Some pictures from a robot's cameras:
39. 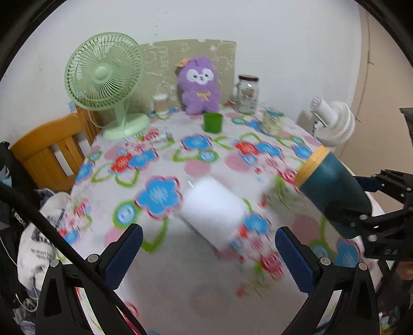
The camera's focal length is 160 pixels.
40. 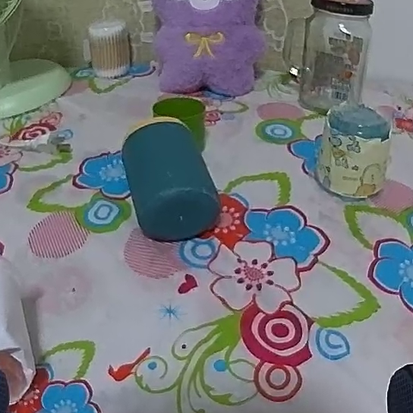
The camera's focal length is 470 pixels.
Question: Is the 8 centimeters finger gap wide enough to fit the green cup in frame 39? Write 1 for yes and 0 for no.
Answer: 1

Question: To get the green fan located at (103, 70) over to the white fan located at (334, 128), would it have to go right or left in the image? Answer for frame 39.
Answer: right

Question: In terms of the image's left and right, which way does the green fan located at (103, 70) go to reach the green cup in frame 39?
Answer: right

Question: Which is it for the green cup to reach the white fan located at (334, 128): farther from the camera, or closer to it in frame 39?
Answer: farther

